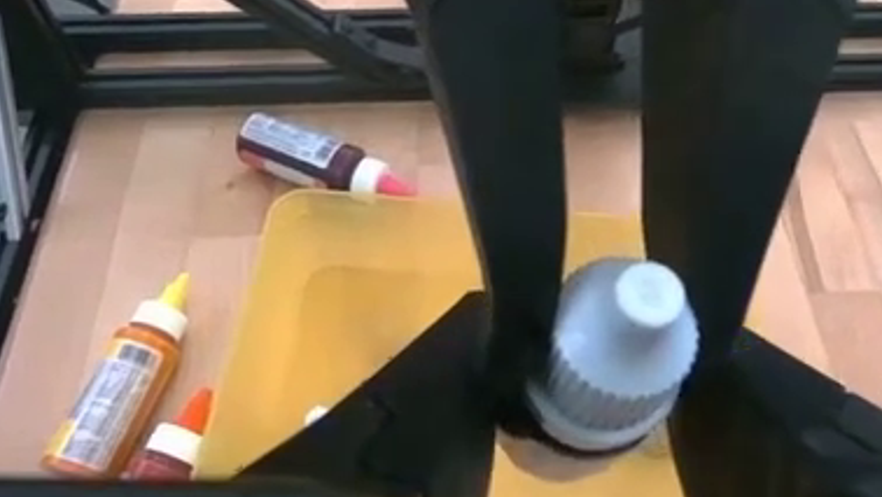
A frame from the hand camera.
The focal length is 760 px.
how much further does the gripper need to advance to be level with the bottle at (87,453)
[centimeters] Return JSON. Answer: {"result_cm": 20.3}
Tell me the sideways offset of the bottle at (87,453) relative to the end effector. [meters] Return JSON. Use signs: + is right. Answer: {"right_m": -0.211}
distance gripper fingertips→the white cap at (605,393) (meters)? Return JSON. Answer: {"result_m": 0.032}
